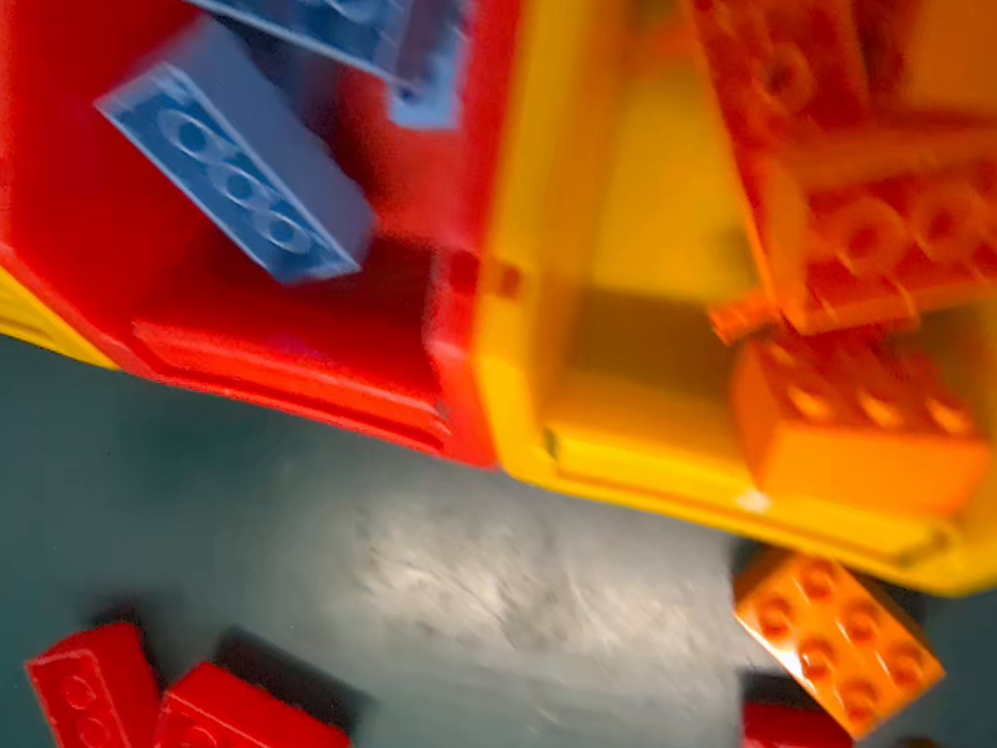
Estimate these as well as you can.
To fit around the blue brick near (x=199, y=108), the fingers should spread 3.3cm.
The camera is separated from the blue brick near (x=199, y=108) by 16.9cm.
